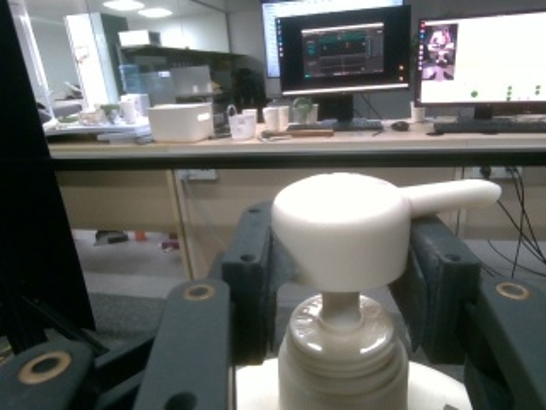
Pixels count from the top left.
How far is the surface at (536, 110) from where the picture was taken? Give it in cm.
about 158.3 cm

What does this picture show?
A dark gripper is closed around the white pump top of a bottle, with a desk, mugs and computer monitors in the background.

Can you tell how far the bottle at (342, 340) is from the camera? Give it in cm.
about 8.9 cm

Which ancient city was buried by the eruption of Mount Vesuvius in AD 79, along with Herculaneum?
Pompeii

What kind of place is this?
It looks like an office or lab workspace.

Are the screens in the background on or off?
They are switched on.

